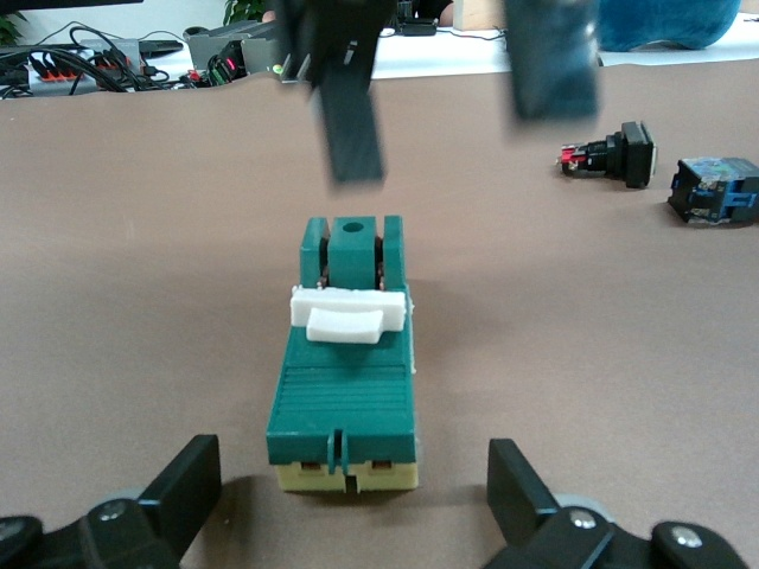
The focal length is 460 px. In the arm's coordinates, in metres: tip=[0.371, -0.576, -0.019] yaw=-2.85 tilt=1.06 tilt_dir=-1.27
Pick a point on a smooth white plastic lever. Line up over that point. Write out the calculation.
Smooth white plastic lever: pixel (349, 314)
Where the gripper would land: (354, 463)
Error right in the picture ≈ 0.001 m
Error up in the picture ≈ 0.027 m
Picture right, in the arm's axes = (cos(yaw), sin(yaw)) = (cos(-2.85), sin(-2.85)) = (-0.958, -0.287)
Picture up, in the arm's axes = (-sin(yaw), cos(yaw)) = (0.287, -0.958)
Move = error right * picture right + error up * picture up = 0.001 * (-0.958, -0.287) + 0.027 * (0.287, -0.958) = (0.007, -0.026) m
Goal = tip + move = (0.371, -0.576) + (0.007, -0.026) = (0.378, -0.602) m
Length of the move = sqrt(0.007^2 + (-0.026)^2) = 0.027 m
Already lined up (within 0.02 m)? 0.027 >= 0.02, so no
